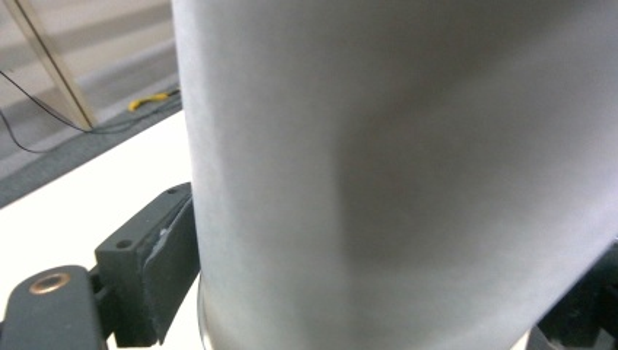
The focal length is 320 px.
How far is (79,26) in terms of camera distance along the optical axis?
1.226 meters

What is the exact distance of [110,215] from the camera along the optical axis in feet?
1.371

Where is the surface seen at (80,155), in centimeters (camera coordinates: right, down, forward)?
(-96.1, -8.4, 132.1)

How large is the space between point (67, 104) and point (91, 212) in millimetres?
1212

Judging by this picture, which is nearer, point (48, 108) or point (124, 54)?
point (48, 108)

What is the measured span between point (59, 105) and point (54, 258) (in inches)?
49.12

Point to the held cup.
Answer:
(394, 175)

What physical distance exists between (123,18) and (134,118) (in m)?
0.437

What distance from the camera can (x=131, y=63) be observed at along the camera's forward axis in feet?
5.306

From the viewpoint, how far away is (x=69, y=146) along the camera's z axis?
1.346m

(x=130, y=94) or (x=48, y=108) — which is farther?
(x=130, y=94)

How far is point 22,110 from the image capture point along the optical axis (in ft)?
3.949

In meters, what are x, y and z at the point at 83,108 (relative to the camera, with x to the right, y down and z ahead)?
(-0.990, -0.293, 1.377)

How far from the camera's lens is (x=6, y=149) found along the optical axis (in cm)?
120.2

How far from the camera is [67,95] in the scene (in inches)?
51.22

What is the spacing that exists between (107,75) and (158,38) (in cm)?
30.0

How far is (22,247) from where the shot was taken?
0.380m

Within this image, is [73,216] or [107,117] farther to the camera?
[107,117]
